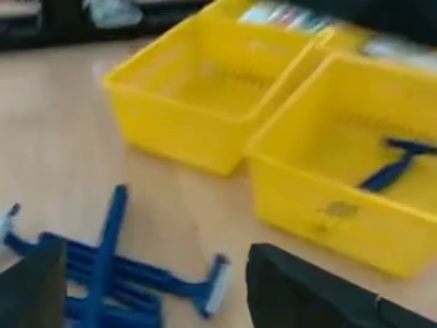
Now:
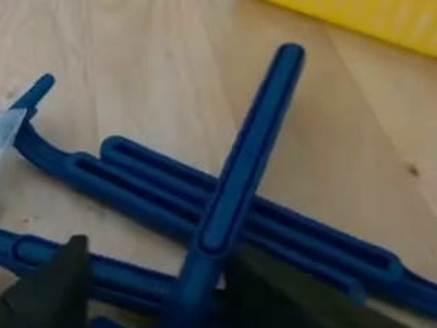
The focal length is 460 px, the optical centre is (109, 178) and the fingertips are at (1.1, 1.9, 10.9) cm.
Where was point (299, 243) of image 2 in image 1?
[133, 271]
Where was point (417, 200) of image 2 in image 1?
[195, 241]
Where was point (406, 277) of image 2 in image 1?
[172, 280]
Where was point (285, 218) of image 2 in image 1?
[130, 260]
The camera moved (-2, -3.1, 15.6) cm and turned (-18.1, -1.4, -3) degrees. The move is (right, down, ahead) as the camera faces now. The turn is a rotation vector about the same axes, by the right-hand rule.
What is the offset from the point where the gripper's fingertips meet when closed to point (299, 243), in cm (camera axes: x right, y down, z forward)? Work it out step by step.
In image 1: (133, 271)
Lens distortion: small
With the camera's turn undone = (133, 271) rotated by (18.1, 1.4, 3) degrees = (143, 126)
Disparity in x = 143 − 299 = -156 px
Pixels from centre = 143 − 109 = 34 px
Depth = (focal length × move right − pixels from centre × move ahead) ÷ disparity = (460 × (-2) − 34 × 15.6) ÷ (-156) = (-920 − 530.4) ÷ (-156) = -1450.4 ÷ (-156) = 9.3 cm
Right of the camera = (x − centre x) × depth ÷ focal length = (299 − 109) × 9.3 ÷ 460 = 3.8 cm
Down from the camera = (y − centre y) × depth ÷ focal length = (243 − 178) × 9.3 ÷ 460 = 1.3 cm
Offset = (right, down, depth) − fingertips = (3.8, 1.3, 9.3) − (1.1, 1.9, 10.9) = (2.7, -0.6, -1.6) cm
Between the fingers? maybe
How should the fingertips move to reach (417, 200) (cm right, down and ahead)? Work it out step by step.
In image 1: (195, 241)
Lens distortion: small
With the camera's turn undone = (195, 241) rotated by (18.1, 1.4, 3) degrees = (208, 99)
Disparity in x = 208 − 417 = -209 px
Pixels from centre = 208 − 109 = 99 px
Depth = (focal length × move right − pixels from centre × move ahead) ÷ disparity = (460 × (-2) − 99 × 15.6) ÷ (-209) = (-920 − 1544.4) ÷ (-209) = -2464.4 ÷ (-209) = 11.8 cm
Right of the camera = (x − centre x) × depth ÷ focal length = (417 − 109) × 11.8 ÷ 460 = 7.9 cm
Down from the camera = (y − centre y) × depth ÷ focal length = (200 − 178) × 11.8 ÷ 460 = 0.6 cm
Offset = (right, down, depth) − fingertips = (7.9, 0.6, 11.8) − (1.1, 1.9, 10.9) = (6.8, -1.3, 0.9) cm
Between the fingers? no
